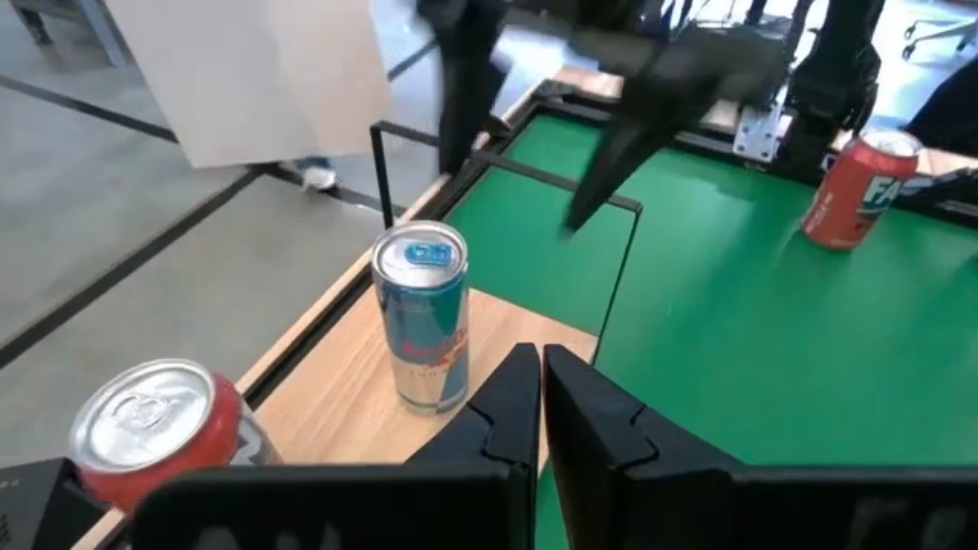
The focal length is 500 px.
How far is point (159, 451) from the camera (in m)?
0.203
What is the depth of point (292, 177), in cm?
199.2
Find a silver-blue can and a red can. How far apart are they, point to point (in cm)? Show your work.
Silver-blue can: at (424, 312), depth ≈ 26.7 cm
Red can: at (153, 420), depth ≈ 21.2 cm
Offset in the image plane ≈ 11.8 cm
Depth offset = 26.7 - 21.2 = 5.5 cm
Total distance = √(offset in the image plane² + depth offset²) = √(11.8² + 5.5²) = 13.0 cm
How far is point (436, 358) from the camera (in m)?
0.297
